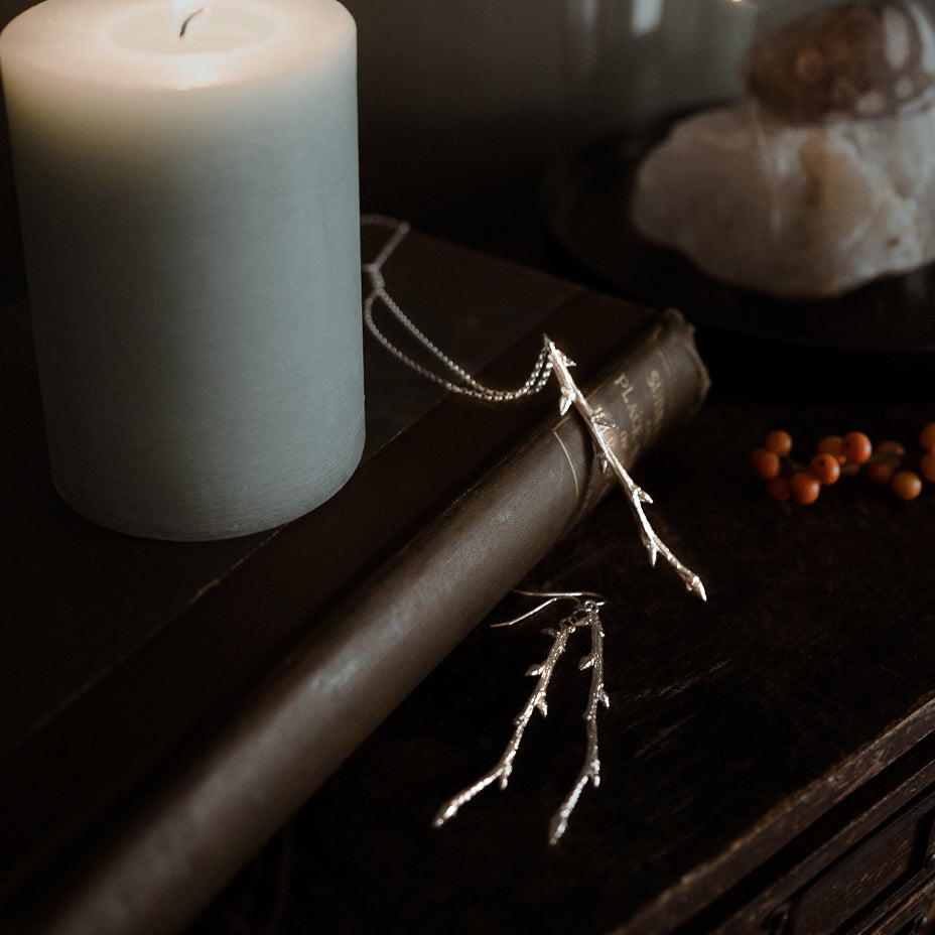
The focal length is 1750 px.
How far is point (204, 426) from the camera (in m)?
0.283
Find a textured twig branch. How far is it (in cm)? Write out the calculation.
Pixel: (616, 466)
Endpoints: (545, 338), (702, 599)
Apparent size = √((702 - 545)² + (599 - 338)²) = 305 px
Real size ≈ 5.7 cm
Distance = focal length × real size / apparent size = 1750 × 5.7 / 305 = 32.7 cm
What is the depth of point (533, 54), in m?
0.459
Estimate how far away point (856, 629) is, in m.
0.320
